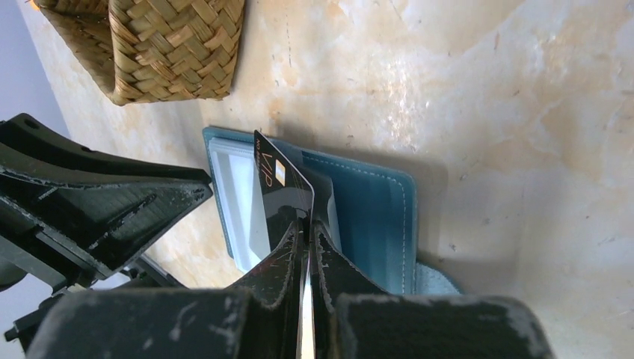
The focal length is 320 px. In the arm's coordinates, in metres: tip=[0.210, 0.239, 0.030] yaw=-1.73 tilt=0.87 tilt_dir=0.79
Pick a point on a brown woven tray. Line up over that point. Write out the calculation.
Brown woven tray: pixel (152, 46)
Where the gripper would land: (336, 211)
Gap right in the image ~ -0.057 m
Gap up in the image ~ 0.076 m
Image right, in the arm's axes = (cos(yaw), sin(yaw)) = (cos(-1.73), sin(-1.73)) = (-0.159, -0.987)
Image up, in the arm's axes = (-sin(yaw), cos(yaw)) = (0.987, -0.159)
Move = gap right * image right + gap up * image up = -0.057 * (-0.159, -0.987) + 0.076 * (0.987, -0.159) = (0.084, 0.044) m
Goal = tip + move = (0.210, 0.239) + (0.084, 0.044) = (0.294, 0.283) m
Distance to move = sqrt(0.084**2 + 0.044**2) = 0.095 m
Lined up already (within 0.02 m)? 0.095 >= 0.02, so no
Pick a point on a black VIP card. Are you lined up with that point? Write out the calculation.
Black VIP card: pixel (287, 188)
Where the gripper would land: (336, 211)
Gap right in the image ~ -0.011 m
Gap up in the image ~ 0.017 m
Image right, in the arm's axes = (cos(yaw), sin(yaw)) = (cos(-1.73), sin(-1.73)) = (-0.159, -0.987)
Image up, in the arm's axes = (-sin(yaw), cos(yaw)) = (0.987, -0.159)
Move = gap right * image right + gap up * image up = -0.011 * (-0.159, -0.987) + 0.017 * (0.987, -0.159) = (0.019, 0.008) m
Goal = tip + move = (0.210, 0.239) + (0.019, 0.008) = (0.229, 0.247) m
Distance to move = sqrt(0.019**2 + 0.008**2) = 0.021 m
Lined up (within 0.02 m)? 0.021 >= 0.02, so no
